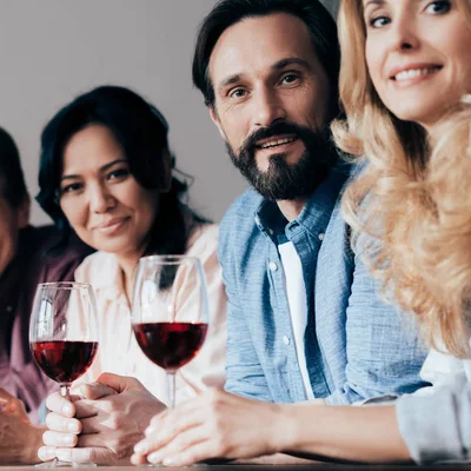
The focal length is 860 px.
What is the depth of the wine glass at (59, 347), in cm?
138.3
